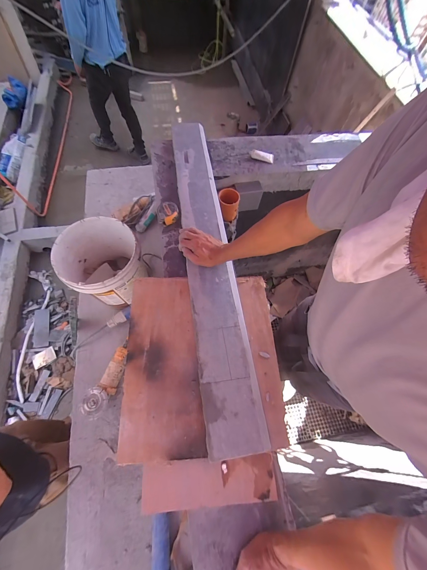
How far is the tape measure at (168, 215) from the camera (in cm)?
75.3
